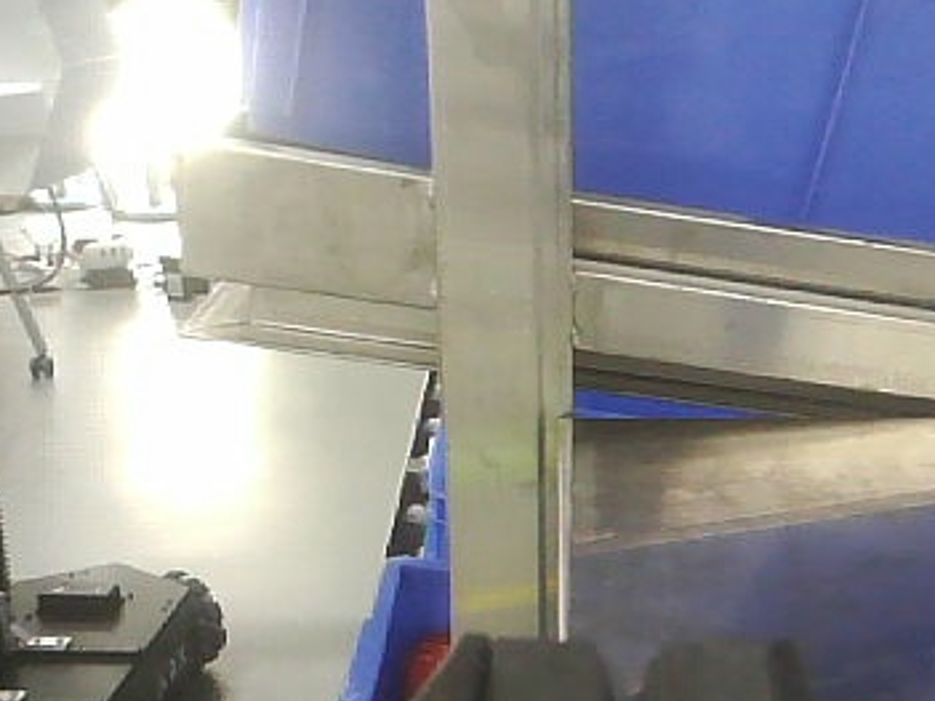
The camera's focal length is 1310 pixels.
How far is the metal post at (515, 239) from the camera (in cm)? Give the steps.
Real span ≈ 6.1 cm
Edges: (437, 240), (568, 239)
Span in pixels = √((568 - 437)² + (240 - 239)²) = 131 px
Depth = focal length · real span / span in pixels = 1310 · 6.1 / 131 = 61.0 cm
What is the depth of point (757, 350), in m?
0.655
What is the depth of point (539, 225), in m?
0.613
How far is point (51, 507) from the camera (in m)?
2.494
